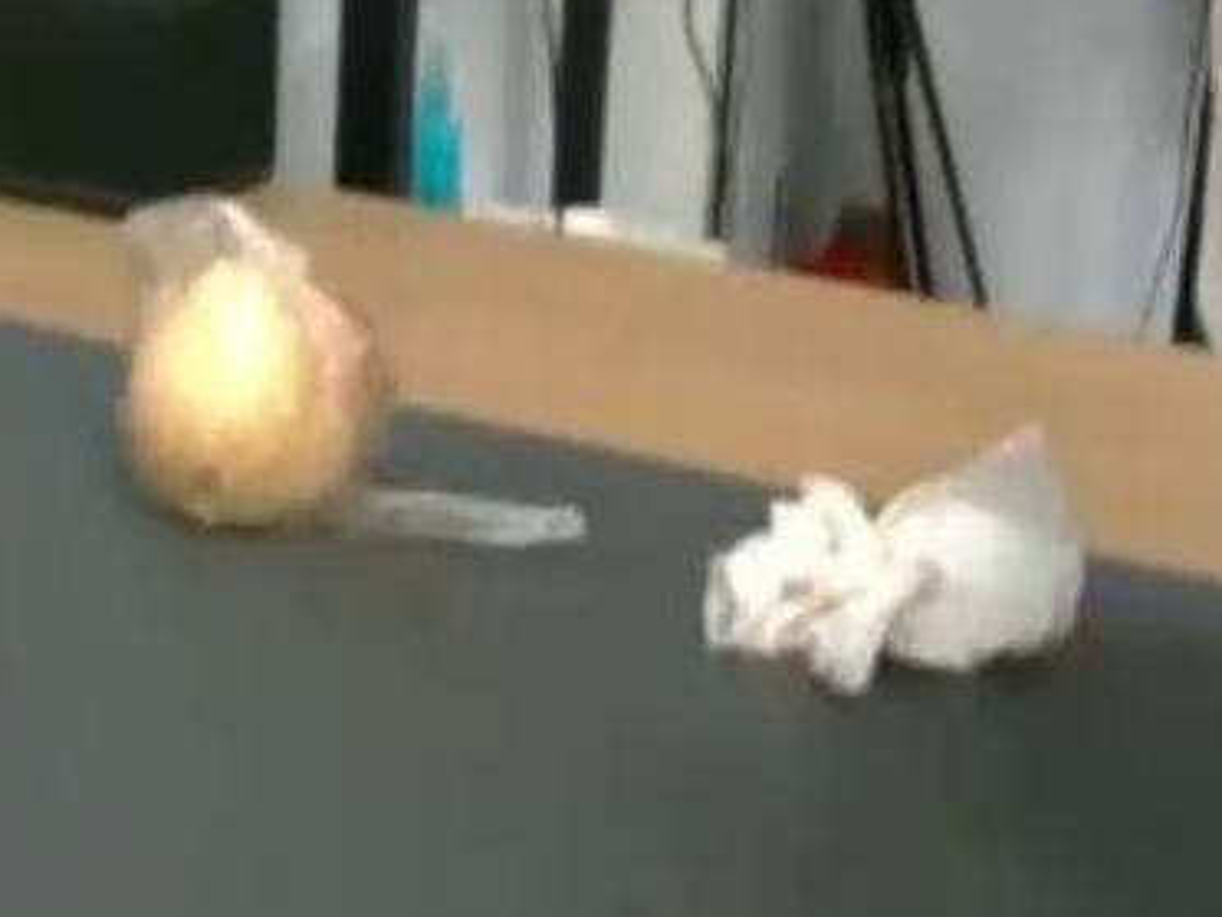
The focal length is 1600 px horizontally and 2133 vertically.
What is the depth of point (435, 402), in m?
0.635
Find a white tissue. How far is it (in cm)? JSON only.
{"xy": [954, 576], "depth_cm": 47.4}
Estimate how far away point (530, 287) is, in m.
0.764
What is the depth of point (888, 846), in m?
0.395
